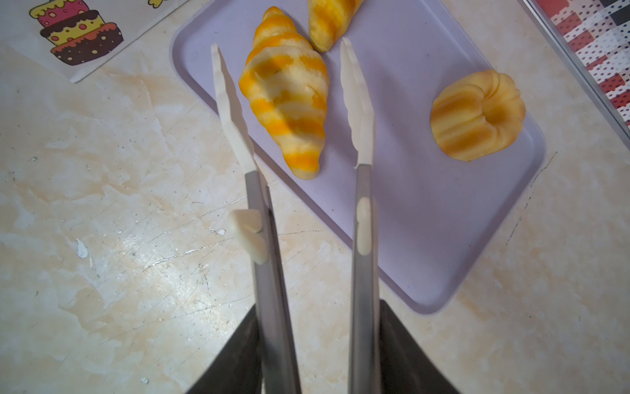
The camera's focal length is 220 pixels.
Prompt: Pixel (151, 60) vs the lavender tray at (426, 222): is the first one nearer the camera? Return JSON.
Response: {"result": true}

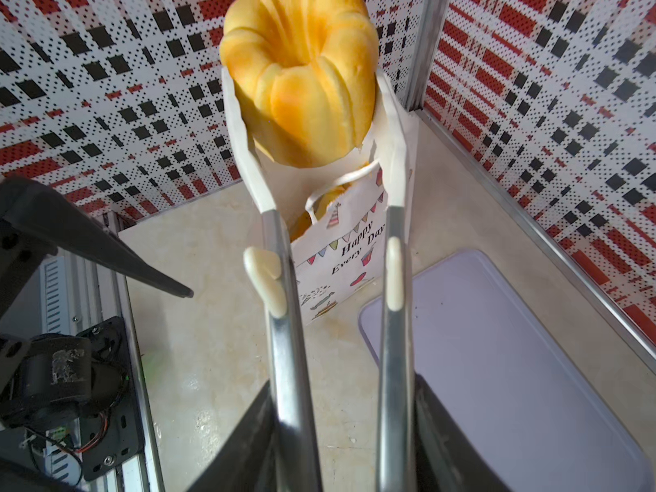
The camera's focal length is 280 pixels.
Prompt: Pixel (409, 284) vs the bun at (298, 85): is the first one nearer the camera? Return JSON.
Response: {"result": true}

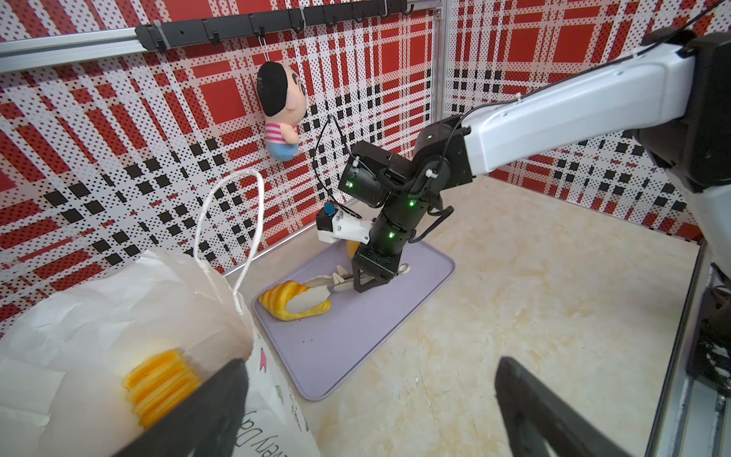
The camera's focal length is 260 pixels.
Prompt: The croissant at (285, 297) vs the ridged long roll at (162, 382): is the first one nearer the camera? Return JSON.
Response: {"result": false}

